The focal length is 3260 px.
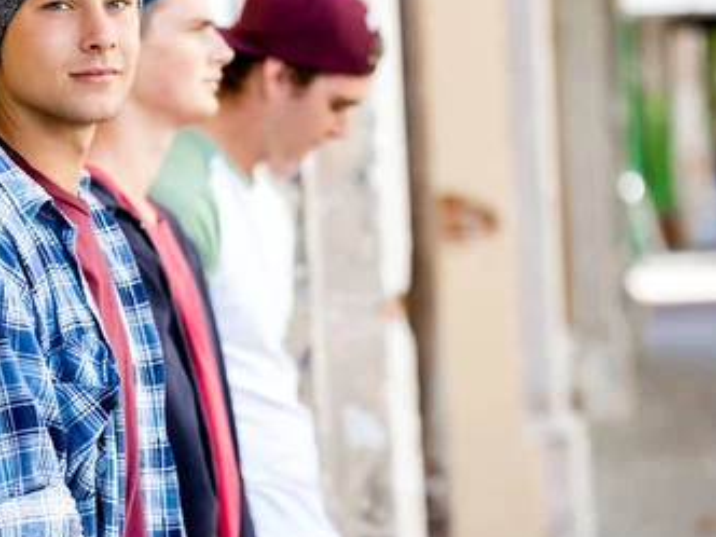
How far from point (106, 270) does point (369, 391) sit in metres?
4.28

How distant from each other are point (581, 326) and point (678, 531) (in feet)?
17.5

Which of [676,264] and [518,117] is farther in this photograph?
[676,264]

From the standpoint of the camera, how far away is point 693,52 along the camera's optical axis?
62.6 meters

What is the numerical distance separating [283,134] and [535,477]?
7036 millimetres

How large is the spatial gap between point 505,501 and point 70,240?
8952 mm

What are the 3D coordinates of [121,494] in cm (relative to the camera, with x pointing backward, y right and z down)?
(-374, -27, 26)

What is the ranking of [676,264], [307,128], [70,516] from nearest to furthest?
[70,516], [307,128], [676,264]

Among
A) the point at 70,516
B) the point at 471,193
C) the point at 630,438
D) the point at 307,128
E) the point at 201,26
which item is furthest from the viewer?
the point at 630,438

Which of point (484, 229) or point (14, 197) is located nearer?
point (14, 197)

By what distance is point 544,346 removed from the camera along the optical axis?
13426mm

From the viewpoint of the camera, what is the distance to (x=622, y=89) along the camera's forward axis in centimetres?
2447

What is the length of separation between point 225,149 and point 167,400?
142 centimetres

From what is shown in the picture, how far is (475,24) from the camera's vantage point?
1248 centimetres

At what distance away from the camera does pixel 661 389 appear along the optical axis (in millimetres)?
21537

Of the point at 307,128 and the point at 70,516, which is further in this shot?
the point at 307,128

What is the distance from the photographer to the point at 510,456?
12490 mm

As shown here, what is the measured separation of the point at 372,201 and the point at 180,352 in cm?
382

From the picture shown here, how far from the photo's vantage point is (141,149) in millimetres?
4596

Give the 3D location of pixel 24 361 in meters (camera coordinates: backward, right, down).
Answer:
(-3.49, -0.36, 0.10)

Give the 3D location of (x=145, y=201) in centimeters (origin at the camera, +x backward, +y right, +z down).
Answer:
(-453, -30, -9)

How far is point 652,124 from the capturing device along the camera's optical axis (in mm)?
41147

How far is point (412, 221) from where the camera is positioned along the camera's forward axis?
9520 millimetres
